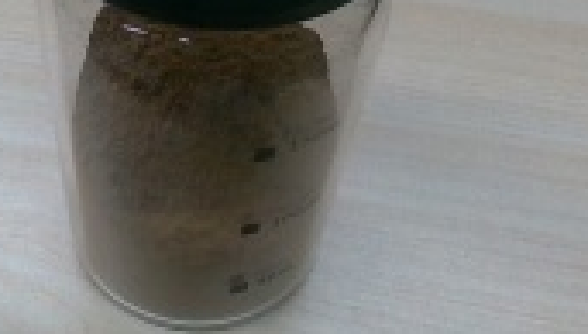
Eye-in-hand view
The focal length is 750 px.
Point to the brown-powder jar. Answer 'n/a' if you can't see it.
(221, 22)
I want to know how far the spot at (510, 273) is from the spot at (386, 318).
3.6 centimeters.
